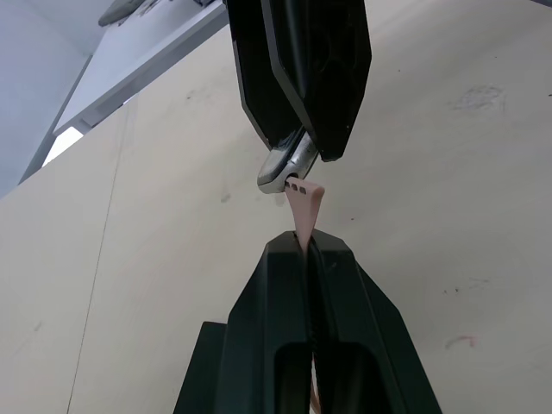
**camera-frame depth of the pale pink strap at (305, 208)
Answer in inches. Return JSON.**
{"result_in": 3.5}

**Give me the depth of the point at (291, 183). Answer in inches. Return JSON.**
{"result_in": 3.9}

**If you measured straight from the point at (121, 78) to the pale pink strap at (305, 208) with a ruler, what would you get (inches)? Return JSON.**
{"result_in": 33.4}

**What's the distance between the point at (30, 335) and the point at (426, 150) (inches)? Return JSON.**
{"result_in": 14.2}

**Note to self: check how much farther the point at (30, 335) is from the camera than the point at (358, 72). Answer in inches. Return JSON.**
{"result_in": 8.3}

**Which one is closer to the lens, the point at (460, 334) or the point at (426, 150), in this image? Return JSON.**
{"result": "point at (460, 334)"}

